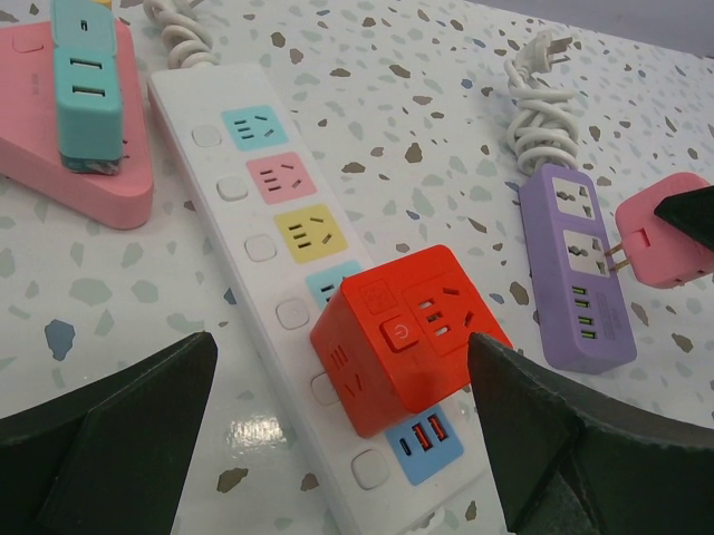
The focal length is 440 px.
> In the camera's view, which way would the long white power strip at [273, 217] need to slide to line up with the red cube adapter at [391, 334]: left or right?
right
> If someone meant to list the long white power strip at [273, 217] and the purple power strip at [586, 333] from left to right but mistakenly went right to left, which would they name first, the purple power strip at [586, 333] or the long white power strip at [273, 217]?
the purple power strip
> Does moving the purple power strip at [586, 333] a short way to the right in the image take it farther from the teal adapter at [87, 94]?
yes
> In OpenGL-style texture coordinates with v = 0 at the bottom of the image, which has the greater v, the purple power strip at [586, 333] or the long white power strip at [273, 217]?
the long white power strip
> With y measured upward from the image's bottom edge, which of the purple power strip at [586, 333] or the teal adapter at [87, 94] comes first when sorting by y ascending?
the purple power strip
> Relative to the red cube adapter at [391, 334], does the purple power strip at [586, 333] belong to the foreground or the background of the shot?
the background
